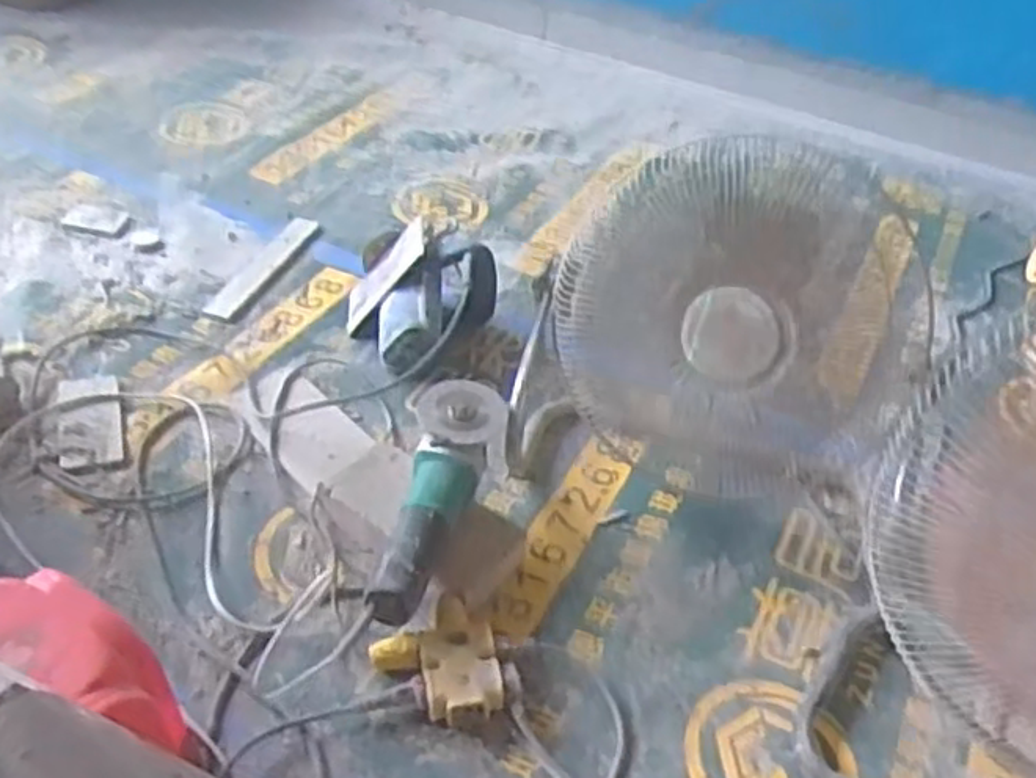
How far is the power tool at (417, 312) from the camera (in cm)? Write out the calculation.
Edge pixels: (395, 230), (395, 375)
Physical size parallel to the image plane ≈ 19.2 cm
Apparent size = 375 − 230 = 145 px
Focal length ≈ 1000 px
Distance = focal length × physical size ÷ apparent size = 1000 × 19.2 ÷ 145 = 132.4 cm
